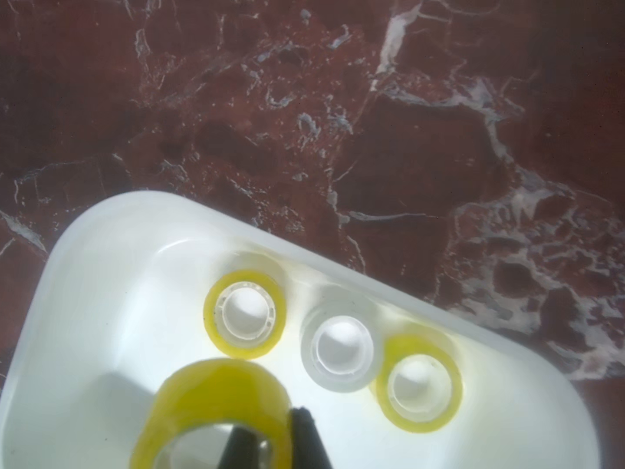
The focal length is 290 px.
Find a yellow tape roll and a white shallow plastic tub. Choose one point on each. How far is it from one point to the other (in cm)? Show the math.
Yellow tape roll: at (404, 346), depth ~ 16.8 cm
White shallow plastic tub: at (114, 330), depth ~ 18.8 cm
Offset in the image plane ~ 17.7 cm
Depth offset = 18.8 - 16.8 = 2.0 cm
Distance = sqrt(offset in the image plane**2 + depth offset**2) = sqrt(17.7**2 + 2.0**2) = 17.8 cm
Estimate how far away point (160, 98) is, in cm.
18.8
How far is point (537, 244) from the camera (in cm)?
17.7
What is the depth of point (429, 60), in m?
0.177
